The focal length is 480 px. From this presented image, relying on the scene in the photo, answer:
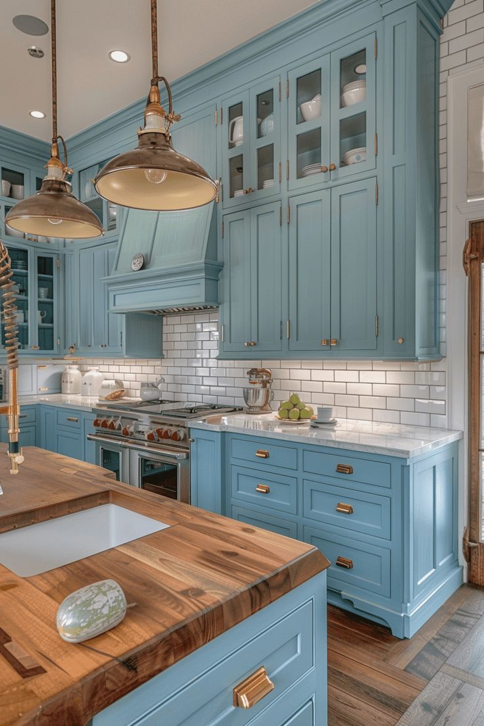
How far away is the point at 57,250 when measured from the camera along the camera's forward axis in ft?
16.9

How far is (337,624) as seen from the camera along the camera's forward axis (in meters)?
2.46

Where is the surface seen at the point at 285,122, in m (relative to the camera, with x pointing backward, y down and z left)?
(-3.14, -1.57, -0.28)

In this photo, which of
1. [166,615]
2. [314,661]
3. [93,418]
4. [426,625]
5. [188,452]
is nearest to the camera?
[166,615]

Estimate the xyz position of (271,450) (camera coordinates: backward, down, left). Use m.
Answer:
(-2.81, 0.51, -0.17)

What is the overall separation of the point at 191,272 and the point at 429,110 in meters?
1.80

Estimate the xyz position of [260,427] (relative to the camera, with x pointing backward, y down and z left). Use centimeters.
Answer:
(-294, 39, -11)

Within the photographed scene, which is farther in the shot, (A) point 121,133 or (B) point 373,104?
(A) point 121,133

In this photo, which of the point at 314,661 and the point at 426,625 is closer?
the point at 314,661

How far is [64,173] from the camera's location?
6.30 ft

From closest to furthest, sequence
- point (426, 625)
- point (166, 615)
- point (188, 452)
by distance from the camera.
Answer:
1. point (166, 615)
2. point (426, 625)
3. point (188, 452)

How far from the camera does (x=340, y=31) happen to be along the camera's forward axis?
287 centimetres

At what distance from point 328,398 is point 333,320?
65 cm

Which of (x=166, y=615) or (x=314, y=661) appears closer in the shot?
(x=166, y=615)

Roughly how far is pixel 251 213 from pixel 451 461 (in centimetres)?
203

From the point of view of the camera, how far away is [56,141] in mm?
1840

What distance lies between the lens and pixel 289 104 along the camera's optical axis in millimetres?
3129

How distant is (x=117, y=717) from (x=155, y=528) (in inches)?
26.8

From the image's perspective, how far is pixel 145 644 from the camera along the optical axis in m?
0.76

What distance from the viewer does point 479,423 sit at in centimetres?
278

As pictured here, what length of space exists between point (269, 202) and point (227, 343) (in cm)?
102

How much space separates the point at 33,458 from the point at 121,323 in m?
2.35

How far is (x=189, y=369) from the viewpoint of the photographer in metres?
4.25
